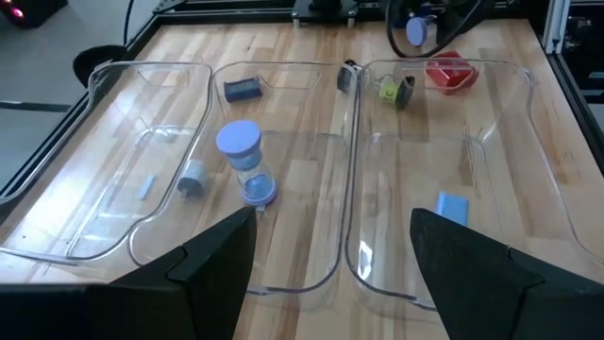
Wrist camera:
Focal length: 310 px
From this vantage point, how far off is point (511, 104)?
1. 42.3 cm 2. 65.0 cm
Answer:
1.
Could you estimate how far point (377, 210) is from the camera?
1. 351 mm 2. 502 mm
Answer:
1.
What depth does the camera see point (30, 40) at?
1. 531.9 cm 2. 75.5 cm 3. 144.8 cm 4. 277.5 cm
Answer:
4.
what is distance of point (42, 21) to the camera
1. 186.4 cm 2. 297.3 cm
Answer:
2.
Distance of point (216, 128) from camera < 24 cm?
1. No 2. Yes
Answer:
1.
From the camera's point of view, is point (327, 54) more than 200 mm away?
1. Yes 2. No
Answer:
1.
